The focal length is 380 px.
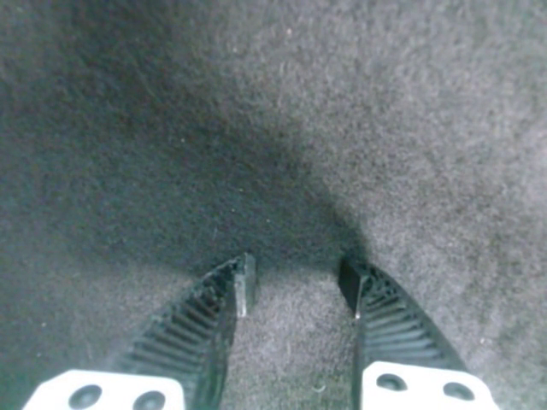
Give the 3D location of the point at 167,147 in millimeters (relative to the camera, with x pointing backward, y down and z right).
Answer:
(-126, -19, -38)

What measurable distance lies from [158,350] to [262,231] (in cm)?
5.7

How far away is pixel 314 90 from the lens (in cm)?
12.3

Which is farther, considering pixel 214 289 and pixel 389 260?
pixel 389 260

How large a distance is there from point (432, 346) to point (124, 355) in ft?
0.220

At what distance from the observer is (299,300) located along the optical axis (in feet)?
0.468

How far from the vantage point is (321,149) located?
127 millimetres

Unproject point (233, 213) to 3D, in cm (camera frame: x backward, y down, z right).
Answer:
(-13.1, 0.3, -1.8)

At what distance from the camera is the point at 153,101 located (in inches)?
4.73

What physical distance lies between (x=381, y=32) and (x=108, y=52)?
0.081 m

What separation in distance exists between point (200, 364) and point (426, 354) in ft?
0.161

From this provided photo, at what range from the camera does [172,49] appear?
0.116 meters

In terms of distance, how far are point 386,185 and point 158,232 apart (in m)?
0.080

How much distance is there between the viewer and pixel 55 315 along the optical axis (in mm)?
132

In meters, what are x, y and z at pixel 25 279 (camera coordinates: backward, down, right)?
(-0.129, 0.025, -0.087)

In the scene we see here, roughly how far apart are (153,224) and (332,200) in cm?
6.2

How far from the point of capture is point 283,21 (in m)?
0.112

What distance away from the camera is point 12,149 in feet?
0.386

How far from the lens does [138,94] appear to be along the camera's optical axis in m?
0.119
